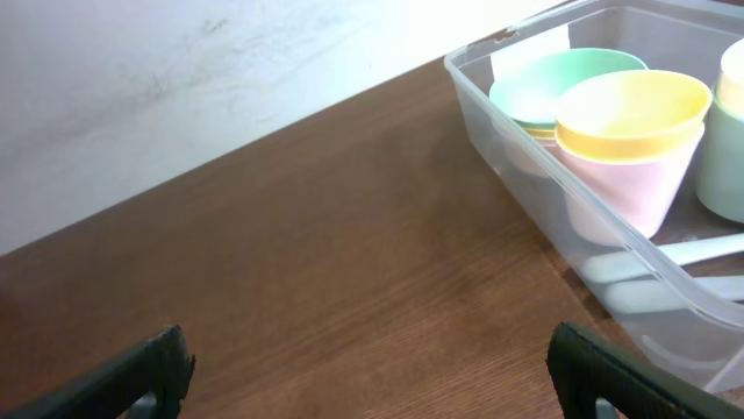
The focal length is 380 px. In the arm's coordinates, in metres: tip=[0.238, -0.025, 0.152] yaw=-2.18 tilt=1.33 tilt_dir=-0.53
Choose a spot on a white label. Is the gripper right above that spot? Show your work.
White label: pixel (529, 50)
Where the gripper would land: below the picture
Gap right in the picture ≈ 0.135 m
Gap up in the picture ≈ 0.332 m
Picture right, in the arm's axes = (cos(yaw), sin(yaw)) = (cos(-2.18), sin(-2.18)) = (-0.572, -0.820)
Picture up, in the arm's axes = (-sin(yaw), cos(yaw)) = (0.820, -0.572)
Move = gap right × picture right + gap up × picture up = 0.135 × (-0.572, -0.820) + 0.332 × (0.820, -0.572) = (0.195, -0.301) m
Goal = tip + move = (0.238, -0.025) + (0.195, -0.301) = (0.433, -0.326) m
Distance to move = √(0.195² + (-0.301)²) = 0.359 m
Lined up (within 0.02 m)? 0.359 ≥ 0.02, so no
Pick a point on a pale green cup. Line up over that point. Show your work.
Pale green cup: pixel (727, 153)
Where the gripper would land: below the picture
Gap right in the picture ≈ 0.191 m
Gap up in the picture ≈ 0.141 m
Picture right, in the arm's axes = (cos(yaw), sin(yaw)) = (cos(-2.18), sin(-2.18)) = (-0.572, -0.820)
Picture up, in the arm's axes = (-sin(yaw), cos(yaw)) = (0.820, -0.572)
Move = gap right × picture right + gap up × picture up = 0.191 × (-0.572, -0.820) + 0.141 × (0.820, -0.572) = (0.006, -0.237) m
Goal = tip + move = (0.238, -0.025) + (0.006, -0.237) = (0.244, -0.262) m
Distance to move = √(0.006² + (-0.237)²) = 0.237 m
Lined up to begin with (within 0.02 m)? 0.237 ≥ 0.02, so no
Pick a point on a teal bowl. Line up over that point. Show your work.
Teal bowl: pixel (546, 82)
Where the gripper would land: below the picture
Gap right in the picture ≈ 0.142 m
Gap up in the picture ≈ 0.307 m
Picture right, in the arm's axes = (cos(yaw), sin(yaw)) = (cos(-2.18), sin(-2.18)) = (-0.572, -0.820)
Picture up, in the arm's axes = (-sin(yaw), cos(yaw)) = (0.820, -0.572)
Move = gap right × picture right + gap up × picture up = 0.142 × (-0.572, -0.820) + 0.307 × (0.820, -0.572) = (0.171, -0.292) m
Goal = tip + move = (0.238, -0.025) + (0.171, -0.292) = (0.409, -0.317) m
Distance to move = √(0.171² + (-0.292)²) = 0.338 m
Lined up to begin with (within 0.02 m)? 0.338 ≥ 0.02, so no
